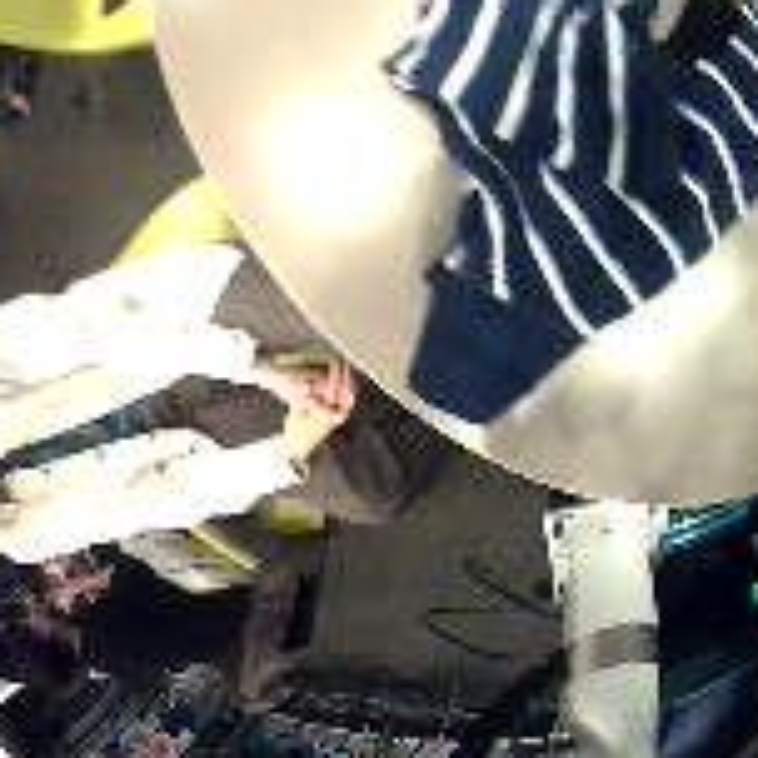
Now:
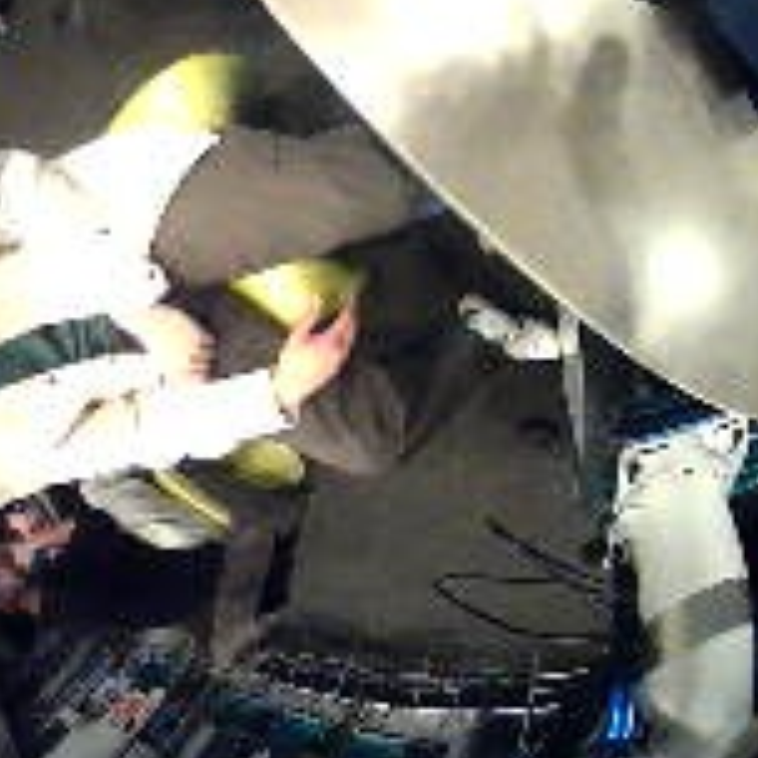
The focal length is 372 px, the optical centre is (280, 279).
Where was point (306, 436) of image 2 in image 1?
[316, 490]
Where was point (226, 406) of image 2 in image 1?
[248, 466]
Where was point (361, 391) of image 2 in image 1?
[360, 450]
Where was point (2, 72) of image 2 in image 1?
[27, 150]
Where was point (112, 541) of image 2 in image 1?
[147, 586]
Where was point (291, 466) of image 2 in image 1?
[311, 515]
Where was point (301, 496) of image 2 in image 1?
[322, 542]
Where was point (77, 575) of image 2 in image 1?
[114, 618]
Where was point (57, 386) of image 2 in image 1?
[107, 458]
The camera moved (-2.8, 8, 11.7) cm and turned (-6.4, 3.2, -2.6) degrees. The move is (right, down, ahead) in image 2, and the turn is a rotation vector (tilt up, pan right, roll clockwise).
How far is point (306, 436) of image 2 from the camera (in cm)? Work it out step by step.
Match in image 1: (316, 490)
Lens distortion: too large to triangulate
Estimated depth ≈ 52.7 cm
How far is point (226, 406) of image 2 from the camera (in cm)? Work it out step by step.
Match in image 1: (248, 466)
Lens distortion: too large to triangulate
Estimated depth ≈ 50.8 cm
